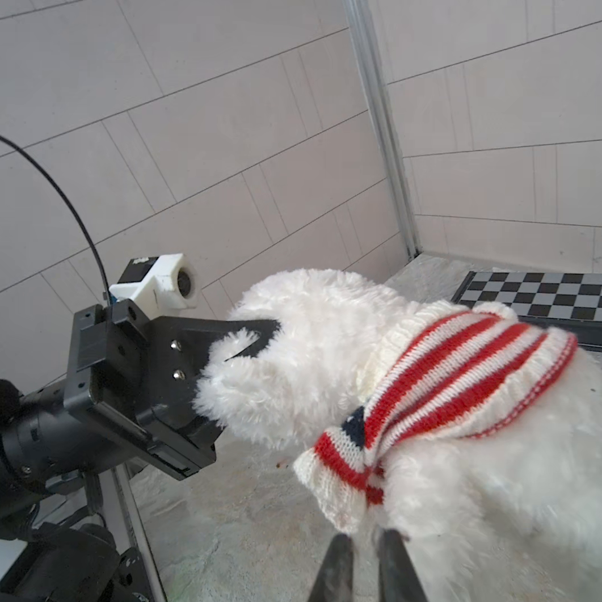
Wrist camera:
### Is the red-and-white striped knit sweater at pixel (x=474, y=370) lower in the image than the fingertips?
no

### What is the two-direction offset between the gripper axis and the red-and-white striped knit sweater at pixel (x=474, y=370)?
right 52 mm and up 0 mm

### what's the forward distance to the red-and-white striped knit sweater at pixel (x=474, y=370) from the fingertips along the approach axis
80 mm

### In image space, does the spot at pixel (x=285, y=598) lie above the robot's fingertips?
no

